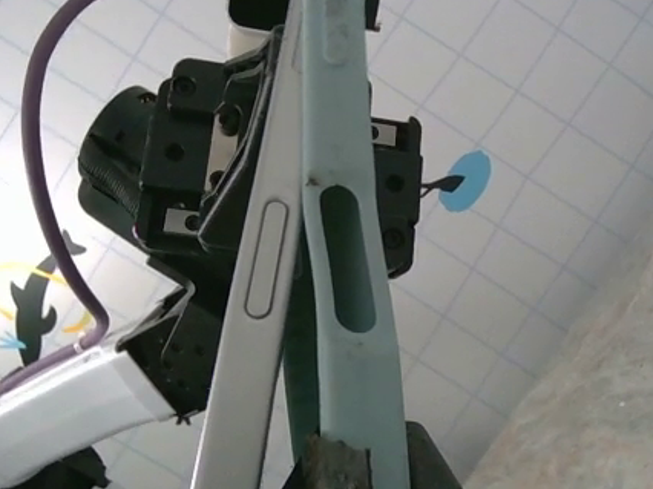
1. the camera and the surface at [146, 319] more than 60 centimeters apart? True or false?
false
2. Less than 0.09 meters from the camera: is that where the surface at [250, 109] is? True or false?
false
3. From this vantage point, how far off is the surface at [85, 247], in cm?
76.5 centimeters
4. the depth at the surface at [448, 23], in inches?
28.9 inches
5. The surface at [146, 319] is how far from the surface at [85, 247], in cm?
45.7 centimeters
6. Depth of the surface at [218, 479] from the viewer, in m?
0.084 meters
